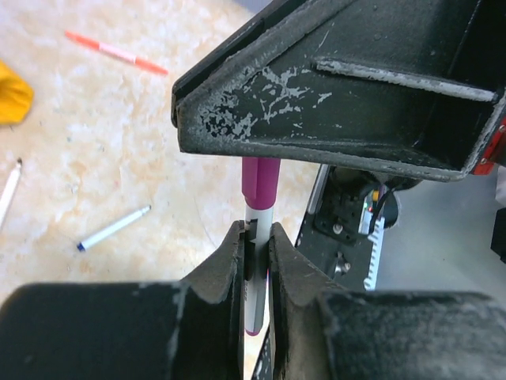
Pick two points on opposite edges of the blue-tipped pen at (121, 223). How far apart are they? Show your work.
True span ~ 8.5 cm
Opposite edges: (78, 249), (150, 206)
Apparent span = sqrt((150 - 78)**2 + (249 - 206)**2) = 84 px
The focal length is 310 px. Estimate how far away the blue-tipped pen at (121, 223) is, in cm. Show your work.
Distance = focal length * true span / apparent span = 310 * 8.5 / 84 = 31.4 cm
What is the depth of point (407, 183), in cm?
37.7
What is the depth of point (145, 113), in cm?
40.7
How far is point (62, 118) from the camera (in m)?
0.362
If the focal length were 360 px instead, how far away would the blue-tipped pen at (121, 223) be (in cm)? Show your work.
Distance = focal length * true span / apparent span = 360 * 8.5 / 84 = 36.4 cm
